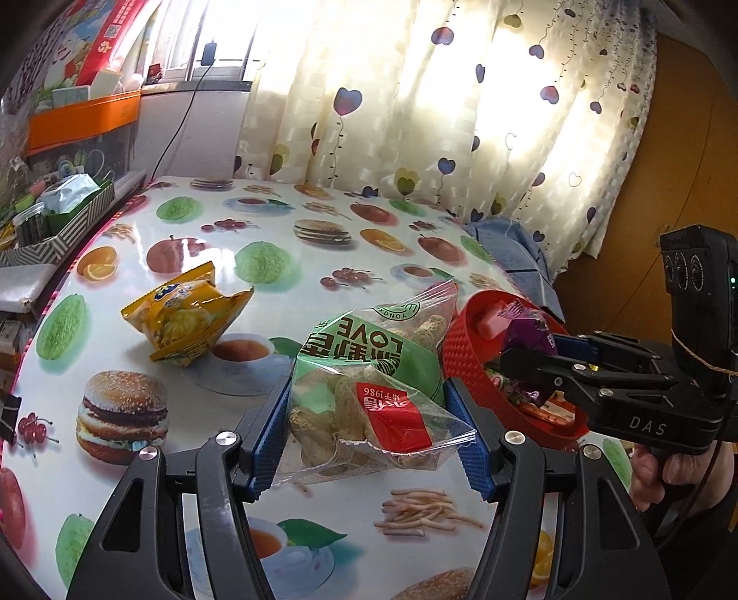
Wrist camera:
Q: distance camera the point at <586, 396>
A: Around 0.098 m.
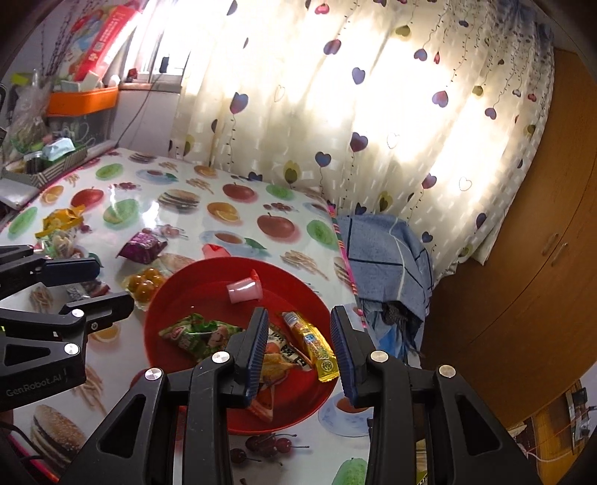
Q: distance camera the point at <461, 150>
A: Around 0.576 m.
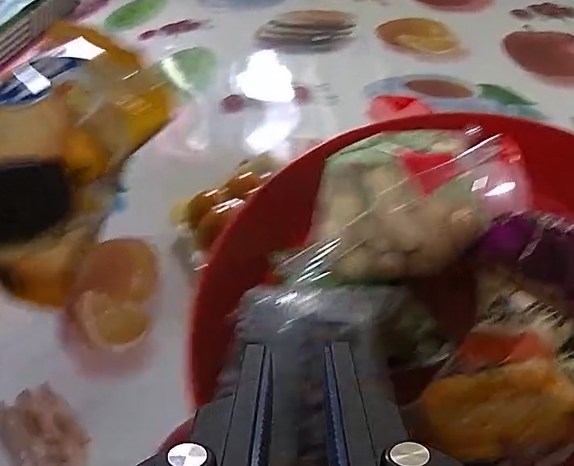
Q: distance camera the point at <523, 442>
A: Around 0.122 m.
